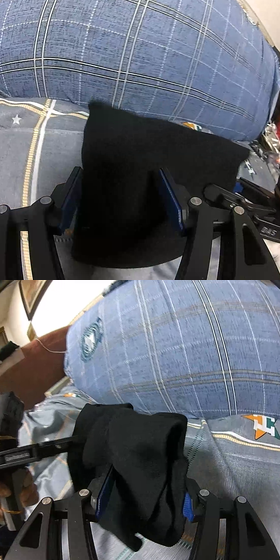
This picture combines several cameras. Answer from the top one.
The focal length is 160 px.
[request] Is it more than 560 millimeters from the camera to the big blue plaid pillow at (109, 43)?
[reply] no
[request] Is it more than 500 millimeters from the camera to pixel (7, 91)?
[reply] no
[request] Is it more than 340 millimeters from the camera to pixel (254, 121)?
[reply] yes
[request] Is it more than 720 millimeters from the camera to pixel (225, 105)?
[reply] no
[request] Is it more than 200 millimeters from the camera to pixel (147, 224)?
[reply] no
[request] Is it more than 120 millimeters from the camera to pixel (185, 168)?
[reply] yes
